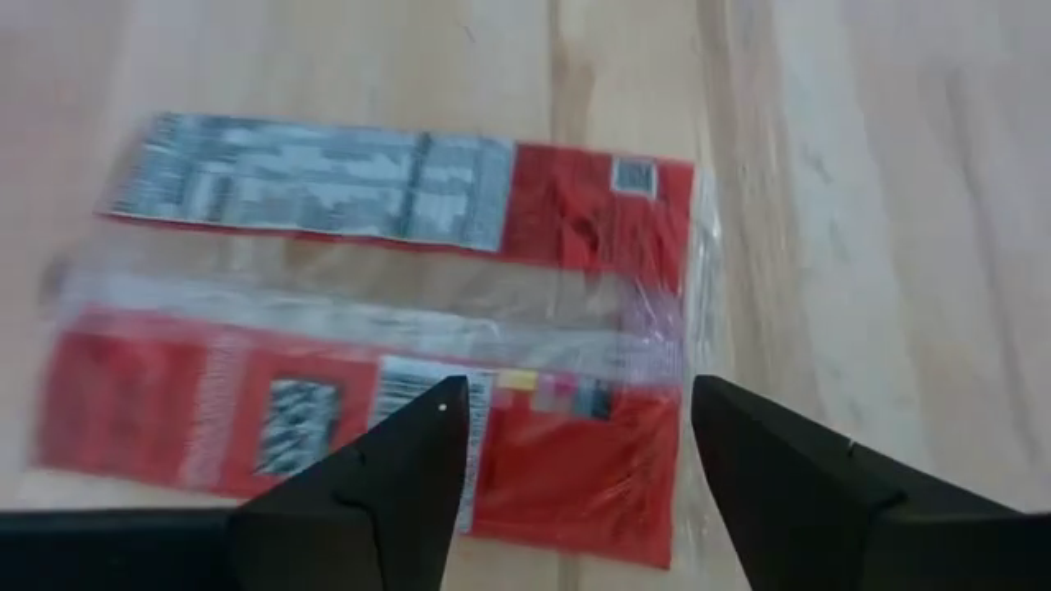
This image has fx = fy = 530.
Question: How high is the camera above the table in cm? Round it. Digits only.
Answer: 14

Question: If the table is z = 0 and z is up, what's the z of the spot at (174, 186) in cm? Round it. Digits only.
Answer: 0

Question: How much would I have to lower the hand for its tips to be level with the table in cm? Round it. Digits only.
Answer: 3

